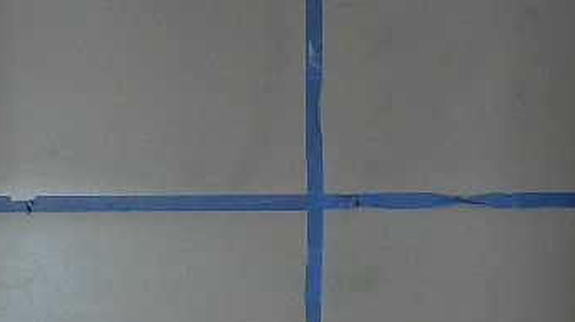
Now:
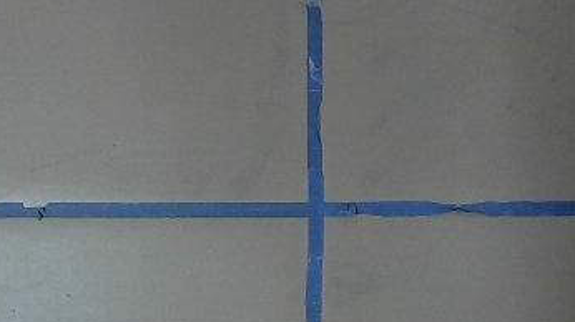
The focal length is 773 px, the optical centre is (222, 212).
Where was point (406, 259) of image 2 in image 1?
[409, 253]
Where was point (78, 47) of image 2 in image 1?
[66, 32]
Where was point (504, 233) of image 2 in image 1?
[511, 225]
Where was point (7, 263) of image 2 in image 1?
out of view
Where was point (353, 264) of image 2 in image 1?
[353, 258]
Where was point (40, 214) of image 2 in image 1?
[29, 208]
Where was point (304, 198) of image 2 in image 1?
[304, 190]
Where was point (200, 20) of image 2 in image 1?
[193, 4]
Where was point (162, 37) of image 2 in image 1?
[153, 21]
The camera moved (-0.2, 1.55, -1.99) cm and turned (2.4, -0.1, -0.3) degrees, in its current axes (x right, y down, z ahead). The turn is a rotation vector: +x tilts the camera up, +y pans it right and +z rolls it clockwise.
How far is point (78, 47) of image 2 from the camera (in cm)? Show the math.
In image 1: (66, 32)
Lens distortion: small
With the camera's turn undone = (66, 32) rotated by (-2.4, 0.1, 0.3) degrees = (70, 65)
Parallax in y = 65 - 47 = 18 px
Pixels from centre = 65 - 212 = -147 px
Depth = (focal length × move down - pixels from centre × move ahead) / parallax = (773 × 1.55 - (-147) × (-1.99)) / 18 = (1198.15 - 292.53) / 18 = 905.62 / 18 = 50.3 cm
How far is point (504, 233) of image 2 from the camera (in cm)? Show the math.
In image 1: (511, 225)
Lens distortion: small
With the camera's turn undone = (511, 225) rotated by (-2.4, 0.1, 0.3) degrees = (513, 259)
Parallax in y = 259 - 233 = 26 px
Pixels from centre = 259 - 212 = 47 px
Depth = (focal length × move down - pixels from centre × move ahead) / parallax = (773 × 1.55 - 47 × (-1.99)) / 26 = (1198.15 - (-93.53)) / 26 = 1291.68 / 26 = 49.7 cm
